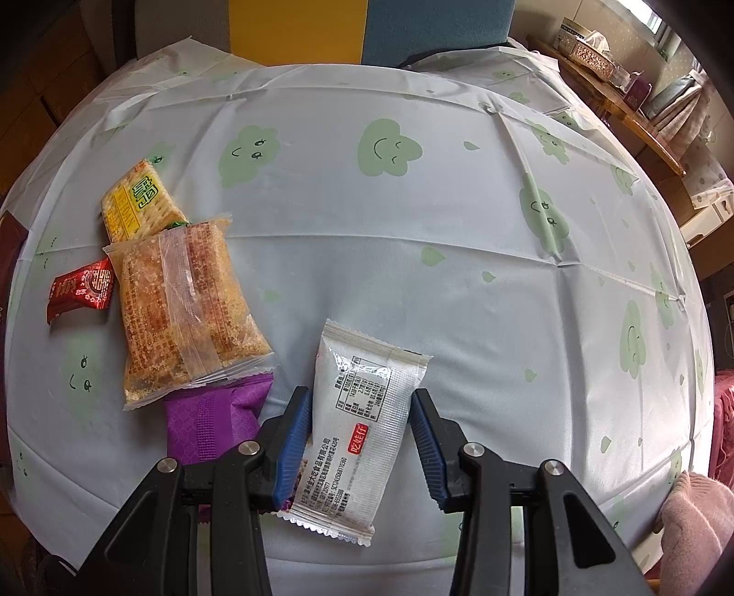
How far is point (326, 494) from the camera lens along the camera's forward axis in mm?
100

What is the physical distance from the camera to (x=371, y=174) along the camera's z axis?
0.162 m

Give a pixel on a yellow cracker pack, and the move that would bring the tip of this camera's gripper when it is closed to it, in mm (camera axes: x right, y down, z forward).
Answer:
(138, 202), offset (-143, -112, -3)

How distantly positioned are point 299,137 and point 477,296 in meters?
0.163

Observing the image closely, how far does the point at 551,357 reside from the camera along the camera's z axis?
134mm

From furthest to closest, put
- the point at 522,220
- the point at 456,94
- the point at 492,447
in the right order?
the point at 456,94 → the point at 522,220 → the point at 492,447

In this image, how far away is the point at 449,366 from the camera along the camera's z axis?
0.130 meters

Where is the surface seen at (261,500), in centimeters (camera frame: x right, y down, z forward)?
(-2.7, 4.9, 6.2)

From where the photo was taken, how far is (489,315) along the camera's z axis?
139 mm

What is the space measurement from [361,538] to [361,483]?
0.092 feet

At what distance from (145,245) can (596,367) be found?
0.880 feet

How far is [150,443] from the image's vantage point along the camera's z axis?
0.342 feet

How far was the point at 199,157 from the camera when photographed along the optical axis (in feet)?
0.527

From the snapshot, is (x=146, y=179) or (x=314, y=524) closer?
(x=314, y=524)

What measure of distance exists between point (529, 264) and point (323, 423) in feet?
0.488

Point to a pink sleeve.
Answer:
(693, 518)

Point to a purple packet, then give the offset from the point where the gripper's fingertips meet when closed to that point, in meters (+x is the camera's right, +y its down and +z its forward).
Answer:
(211,417), offset (-0.058, 0.001, -0.037)

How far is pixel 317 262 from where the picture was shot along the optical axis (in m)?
0.142

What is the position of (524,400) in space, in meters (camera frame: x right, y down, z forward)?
(0.086, 0.042, 0.126)

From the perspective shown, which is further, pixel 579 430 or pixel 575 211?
pixel 575 211

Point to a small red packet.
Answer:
[83, 289]

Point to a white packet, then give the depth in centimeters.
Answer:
(358,427), 11.0 centimeters

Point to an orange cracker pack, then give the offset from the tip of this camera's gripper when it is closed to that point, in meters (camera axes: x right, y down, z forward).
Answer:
(184,303), offset (-0.078, -0.044, -0.024)
